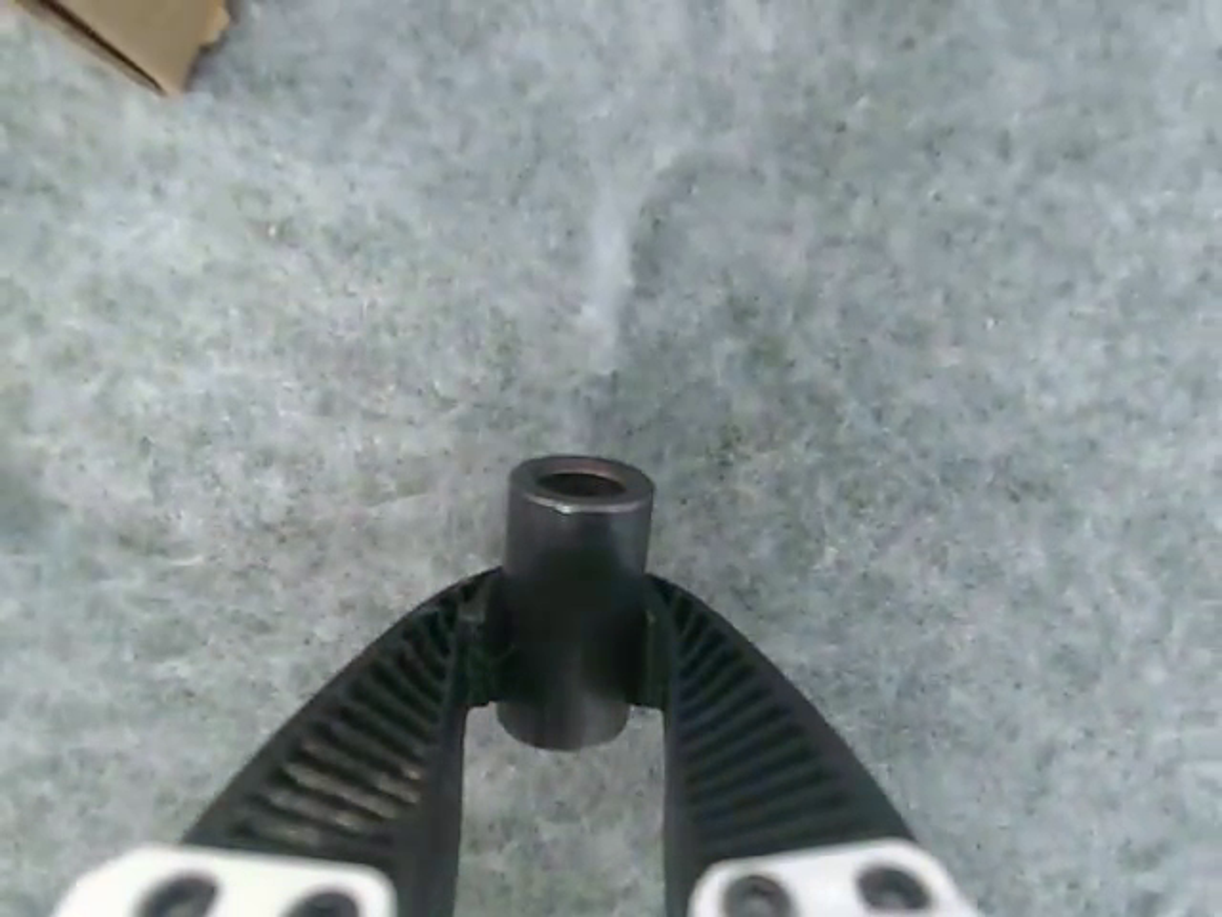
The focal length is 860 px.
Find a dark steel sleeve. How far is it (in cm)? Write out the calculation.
Location: (569, 606)
Opposite edges: (559, 750), (582, 456)
Apparent span = √((582 − 559)² + (750 − 456)²) = 295 px
Actual span ≈ 4.1 cm
Depth = focal length × actual span / apparent span = 860 × 4.1 / 295 = 12.0 cm
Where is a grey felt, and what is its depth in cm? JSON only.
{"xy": [863, 268], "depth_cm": 14.2}
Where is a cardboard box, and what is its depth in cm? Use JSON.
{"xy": [149, 39], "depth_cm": 11.9}
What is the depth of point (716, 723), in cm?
9.8
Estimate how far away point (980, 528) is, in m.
0.146
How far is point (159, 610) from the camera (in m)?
0.139
